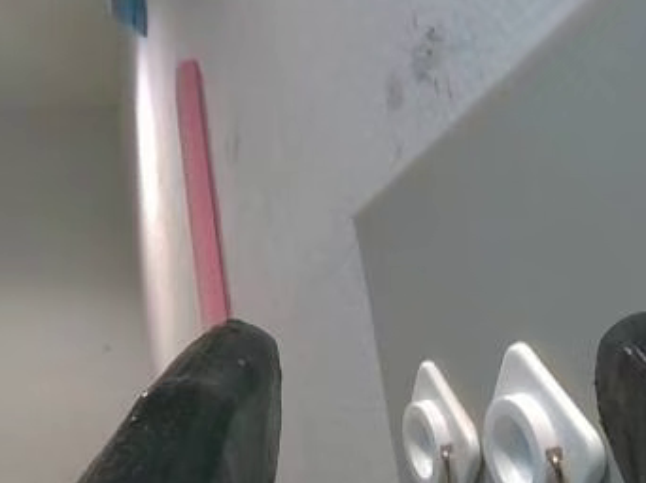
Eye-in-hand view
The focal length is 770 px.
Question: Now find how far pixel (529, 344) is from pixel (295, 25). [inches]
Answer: approx. 10.5 inches

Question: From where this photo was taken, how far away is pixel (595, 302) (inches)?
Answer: approx. 6.2 inches

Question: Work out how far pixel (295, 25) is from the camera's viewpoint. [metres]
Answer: approx. 0.405 metres

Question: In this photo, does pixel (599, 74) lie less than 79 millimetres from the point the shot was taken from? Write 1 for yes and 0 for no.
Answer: 0

